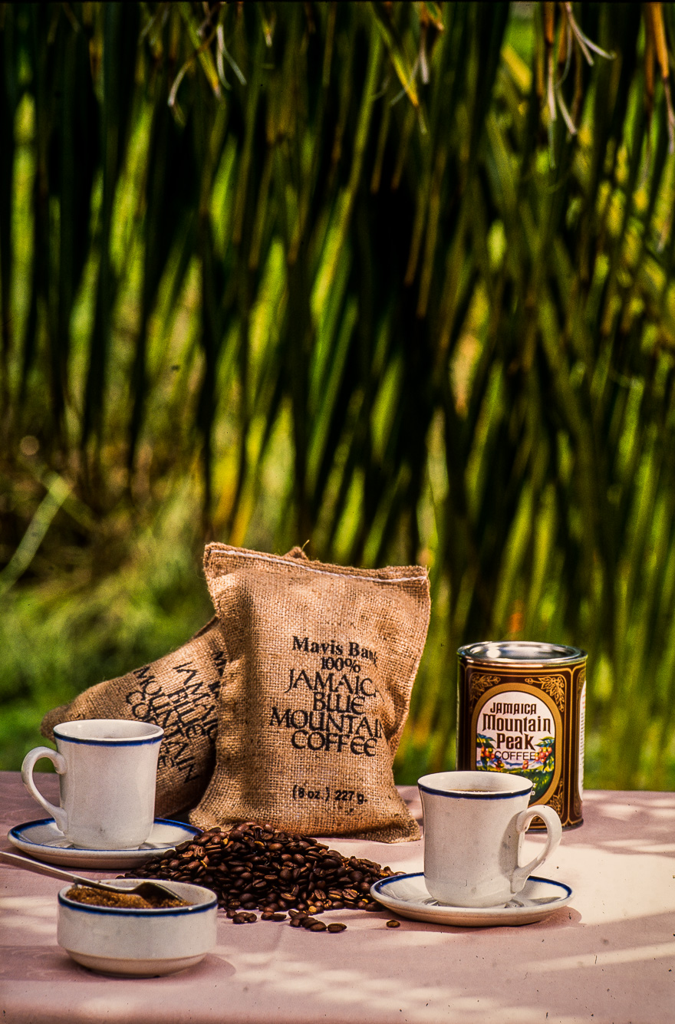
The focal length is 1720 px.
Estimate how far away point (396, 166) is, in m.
1.862
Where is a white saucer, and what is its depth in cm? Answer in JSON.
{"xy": [471, 916], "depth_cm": 122.8}
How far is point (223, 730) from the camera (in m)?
1.475
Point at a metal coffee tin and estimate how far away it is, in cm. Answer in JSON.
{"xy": [525, 718], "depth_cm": 143.0}
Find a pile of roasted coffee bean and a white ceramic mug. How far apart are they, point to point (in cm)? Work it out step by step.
Pile of roasted coffee bean: pixel (269, 874), depth: about 129.6 cm
White ceramic mug: pixel (479, 836), depth: about 123.8 cm
Offset in the image plane: about 15.8 cm
Depth offset = 129.6 - 123.8 = 5.8 cm
Total distance = sqrt(offset in the image plane^2 + depth offset^2) = sqrt(15.8^2 + 5.8^2) = 16.8 cm
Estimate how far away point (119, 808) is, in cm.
135.1
